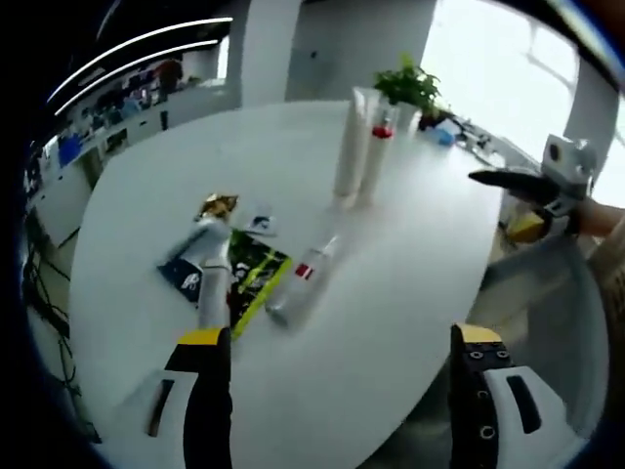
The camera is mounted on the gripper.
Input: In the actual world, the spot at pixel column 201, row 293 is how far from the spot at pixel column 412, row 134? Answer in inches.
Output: 37.3 in
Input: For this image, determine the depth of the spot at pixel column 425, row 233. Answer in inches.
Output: 12.3 in
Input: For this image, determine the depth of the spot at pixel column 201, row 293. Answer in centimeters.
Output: 16.2 cm
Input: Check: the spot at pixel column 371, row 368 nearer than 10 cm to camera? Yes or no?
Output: no
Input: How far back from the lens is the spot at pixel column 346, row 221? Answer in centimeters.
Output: 30.4 cm
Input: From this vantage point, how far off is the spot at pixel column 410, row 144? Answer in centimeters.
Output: 66.0 cm
